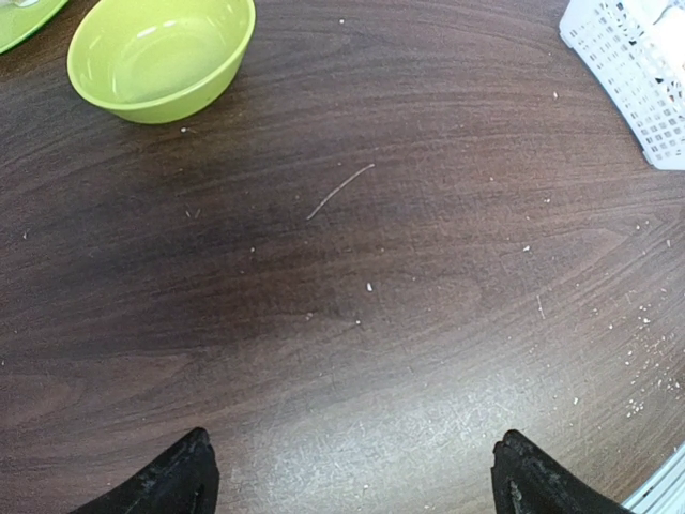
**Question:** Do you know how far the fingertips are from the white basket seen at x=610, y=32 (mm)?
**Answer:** 394 millimeters.

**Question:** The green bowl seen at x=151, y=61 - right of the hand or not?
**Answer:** No.

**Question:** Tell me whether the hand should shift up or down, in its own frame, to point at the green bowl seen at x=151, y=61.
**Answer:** Up.

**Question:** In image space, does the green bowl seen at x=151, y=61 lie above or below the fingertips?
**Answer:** Above.

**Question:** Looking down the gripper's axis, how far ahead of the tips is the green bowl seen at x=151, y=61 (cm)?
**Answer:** 16.4 centimeters.

